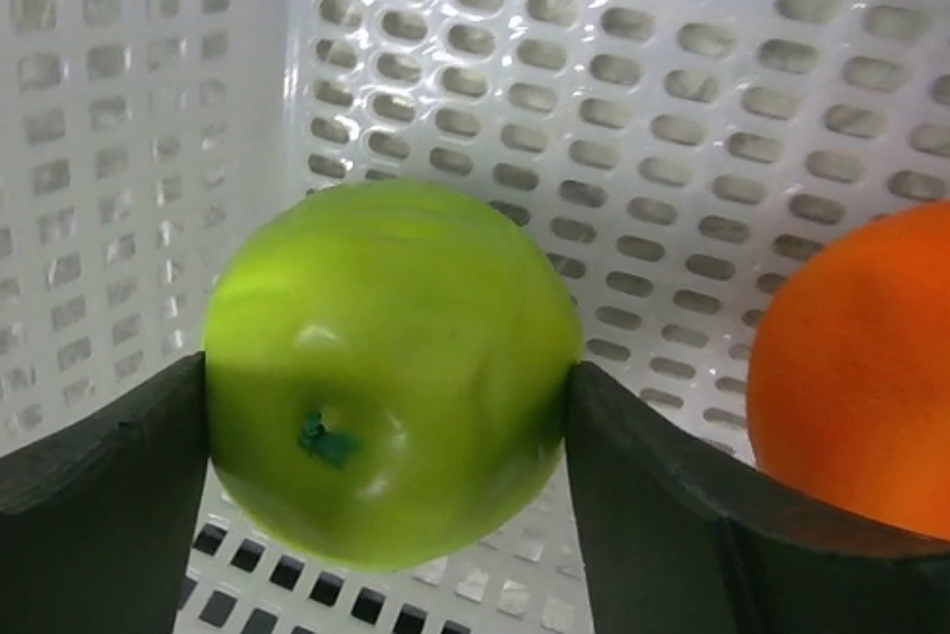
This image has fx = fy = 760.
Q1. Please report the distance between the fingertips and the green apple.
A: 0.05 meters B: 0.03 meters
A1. B

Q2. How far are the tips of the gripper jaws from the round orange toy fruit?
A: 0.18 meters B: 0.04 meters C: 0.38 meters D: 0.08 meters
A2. D

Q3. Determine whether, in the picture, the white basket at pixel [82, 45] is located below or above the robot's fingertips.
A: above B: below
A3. A

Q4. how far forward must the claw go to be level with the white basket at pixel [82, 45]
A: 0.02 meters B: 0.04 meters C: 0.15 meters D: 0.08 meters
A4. B

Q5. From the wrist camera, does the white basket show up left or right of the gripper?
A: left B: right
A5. A

